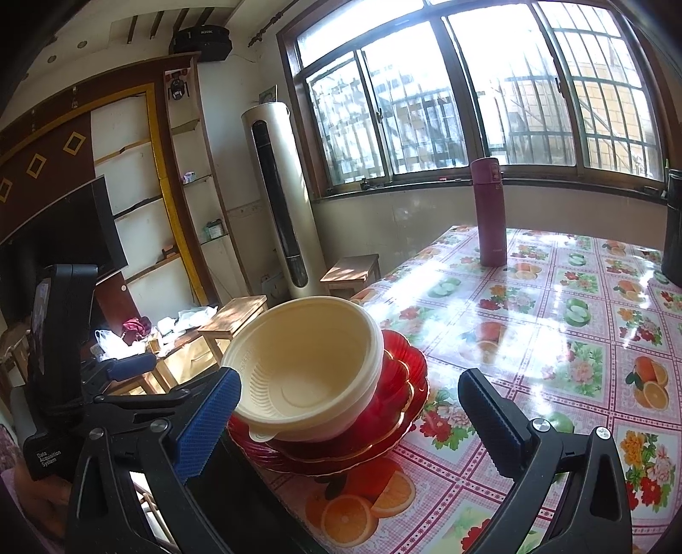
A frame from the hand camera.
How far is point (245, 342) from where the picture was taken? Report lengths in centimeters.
24.6 cm

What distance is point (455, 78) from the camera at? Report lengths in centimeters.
105.6 cm

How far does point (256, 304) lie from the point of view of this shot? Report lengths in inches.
53.2 in

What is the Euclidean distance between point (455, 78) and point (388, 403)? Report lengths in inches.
66.6 in

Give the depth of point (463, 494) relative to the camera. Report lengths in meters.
0.143 m

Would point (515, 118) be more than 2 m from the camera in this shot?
no

